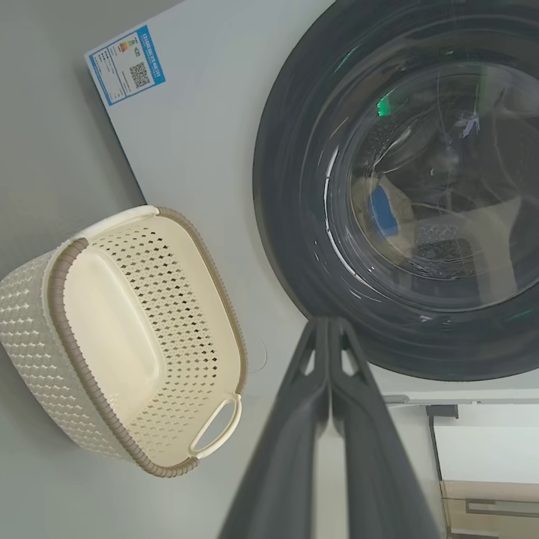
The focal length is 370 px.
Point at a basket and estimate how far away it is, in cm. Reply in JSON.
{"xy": [114, 319], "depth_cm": 50.8}
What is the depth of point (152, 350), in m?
0.54
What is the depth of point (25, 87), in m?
0.43
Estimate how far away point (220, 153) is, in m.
0.45
